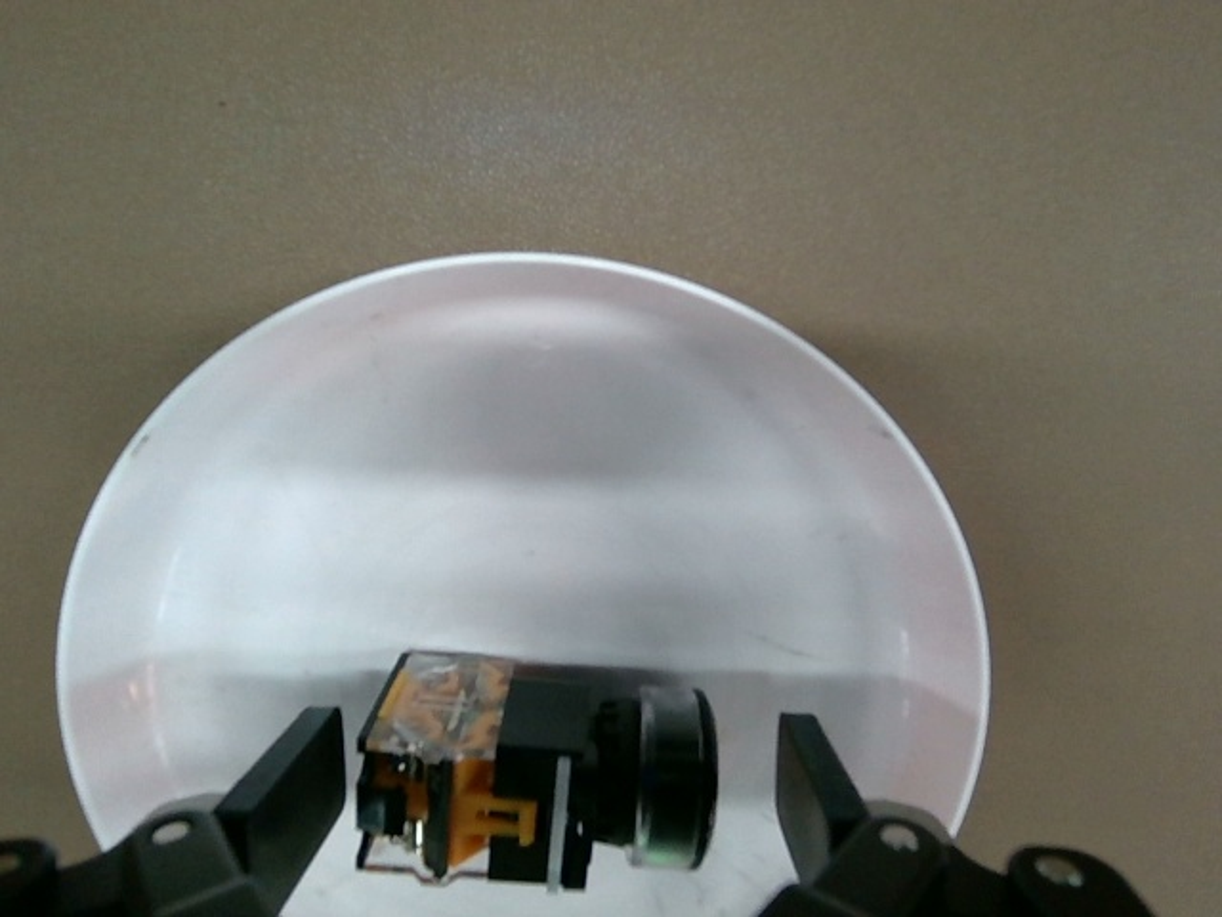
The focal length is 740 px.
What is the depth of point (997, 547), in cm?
16.3
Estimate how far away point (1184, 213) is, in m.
0.149
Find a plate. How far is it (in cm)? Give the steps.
Pixel: (524, 457)
Opposite edges: (67, 584), (976, 584)
Span in pixels = 976 − 67 = 909 px
Physical span ≈ 17.2 cm
Distance = focal length × physical span / span in pixels = 740 × 17.2 / 909 = 14.0 cm
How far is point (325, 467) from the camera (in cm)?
15.1
